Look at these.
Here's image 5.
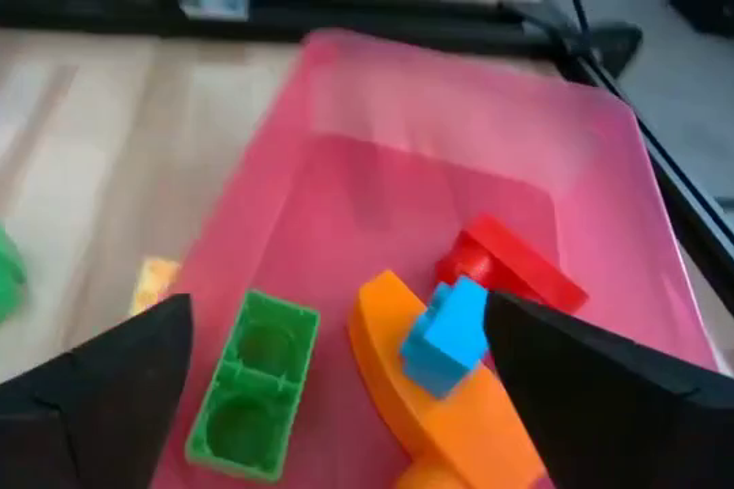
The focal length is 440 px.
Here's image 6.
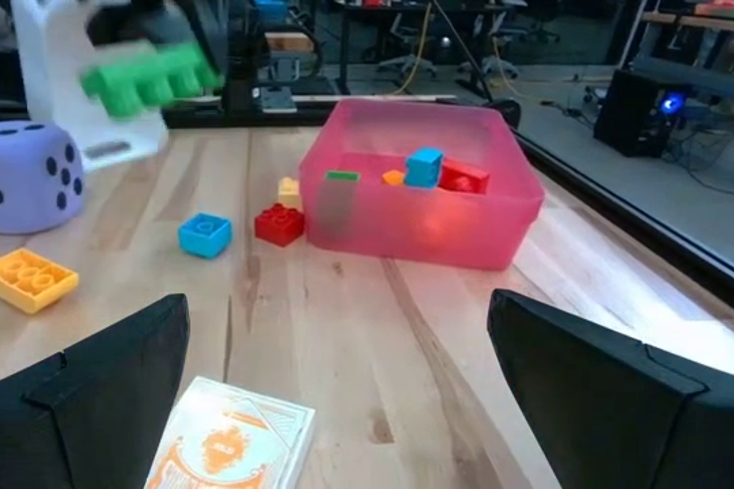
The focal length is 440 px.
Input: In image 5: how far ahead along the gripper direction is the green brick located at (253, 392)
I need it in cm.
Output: Looks like 3.2 cm.
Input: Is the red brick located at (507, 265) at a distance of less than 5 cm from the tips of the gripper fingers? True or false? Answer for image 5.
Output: false
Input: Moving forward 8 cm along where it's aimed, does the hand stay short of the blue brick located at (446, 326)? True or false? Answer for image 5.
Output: false
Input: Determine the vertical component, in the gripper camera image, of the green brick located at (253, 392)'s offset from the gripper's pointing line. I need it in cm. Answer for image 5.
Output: The green brick located at (253, 392) is 4.9 cm down.
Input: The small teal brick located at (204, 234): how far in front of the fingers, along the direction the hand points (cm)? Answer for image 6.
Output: Roughly 23.6 cm.
